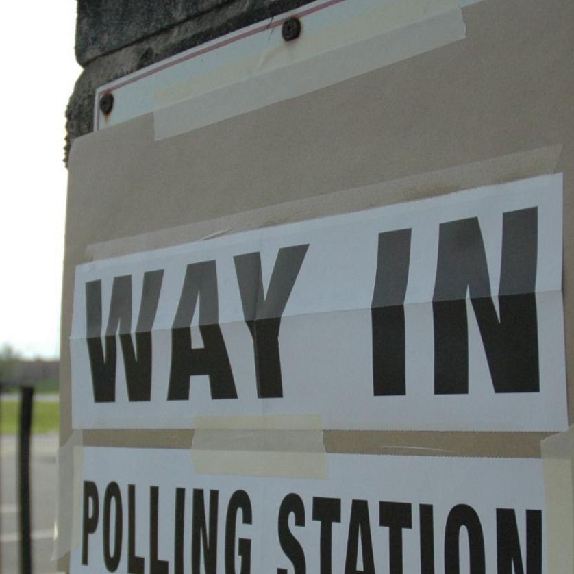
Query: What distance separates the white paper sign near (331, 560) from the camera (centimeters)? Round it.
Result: 105
